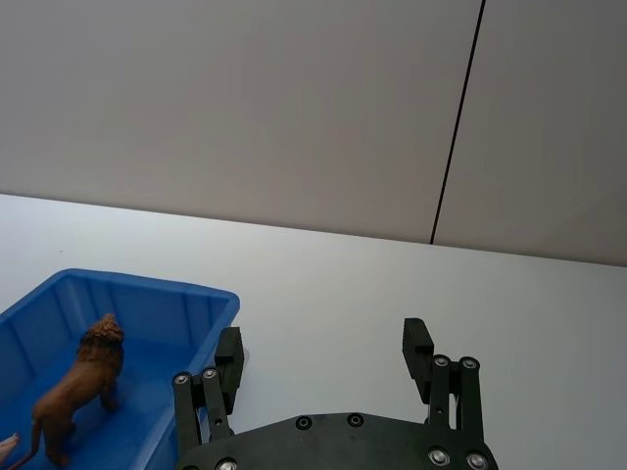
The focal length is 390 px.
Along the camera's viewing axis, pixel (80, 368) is 11.3 inches out.
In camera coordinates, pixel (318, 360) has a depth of 14.7 inches.
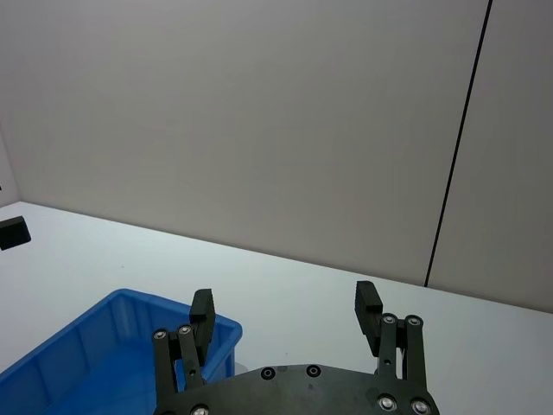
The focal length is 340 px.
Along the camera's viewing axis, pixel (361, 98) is 19.5 inches out.
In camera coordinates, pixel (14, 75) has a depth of 28.2 inches.
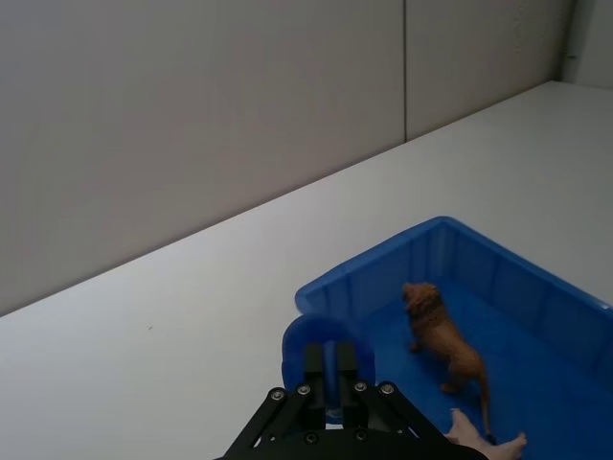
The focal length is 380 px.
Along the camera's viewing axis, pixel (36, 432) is 12.4 inches out.
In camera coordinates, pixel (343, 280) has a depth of 12.8 inches.
